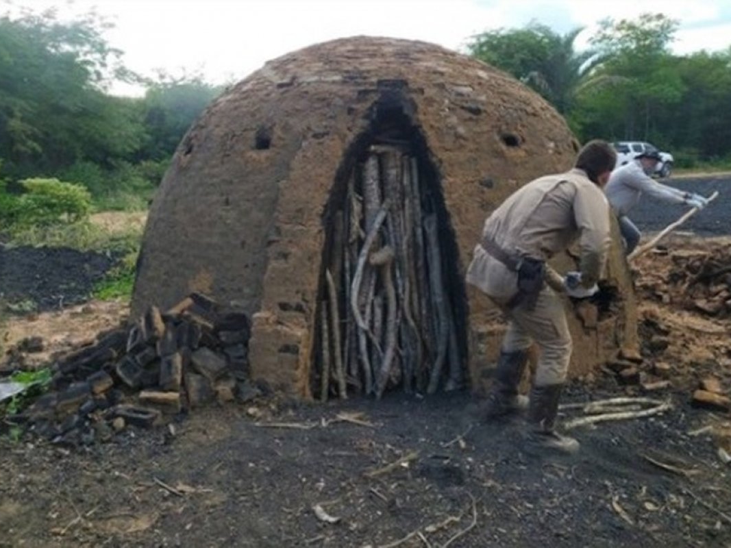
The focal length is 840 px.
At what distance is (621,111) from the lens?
114 feet

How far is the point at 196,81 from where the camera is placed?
3424cm

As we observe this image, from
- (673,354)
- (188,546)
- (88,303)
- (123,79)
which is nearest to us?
(188,546)

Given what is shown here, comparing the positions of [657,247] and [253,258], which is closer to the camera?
[253,258]

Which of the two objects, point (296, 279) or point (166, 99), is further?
point (166, 99)

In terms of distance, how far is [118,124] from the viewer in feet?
90.6

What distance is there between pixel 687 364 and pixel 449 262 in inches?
92.5

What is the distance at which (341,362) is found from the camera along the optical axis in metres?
6.00

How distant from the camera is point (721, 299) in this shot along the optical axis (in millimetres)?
9314

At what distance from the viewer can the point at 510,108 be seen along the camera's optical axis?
21.4 feet

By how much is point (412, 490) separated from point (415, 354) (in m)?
1.61

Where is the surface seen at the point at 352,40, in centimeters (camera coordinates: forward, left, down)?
(716, 11, -198)

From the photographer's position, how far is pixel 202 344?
19.2 feet

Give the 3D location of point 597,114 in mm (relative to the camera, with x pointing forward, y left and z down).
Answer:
(34261, -9429, -6486)

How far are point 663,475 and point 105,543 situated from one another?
3.09m

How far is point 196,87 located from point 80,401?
2981 centimetres

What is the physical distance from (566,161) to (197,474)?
3.76m

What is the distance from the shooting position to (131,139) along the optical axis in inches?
1105

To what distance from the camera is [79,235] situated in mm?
16889

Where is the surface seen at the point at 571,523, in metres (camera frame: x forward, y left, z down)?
(4.27, -1.04, 1.27)

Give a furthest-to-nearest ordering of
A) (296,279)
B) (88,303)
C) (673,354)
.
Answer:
(88,303) > (673,354) > (296,279)

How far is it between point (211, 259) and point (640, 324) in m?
3.85

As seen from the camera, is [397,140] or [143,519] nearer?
[143,519]
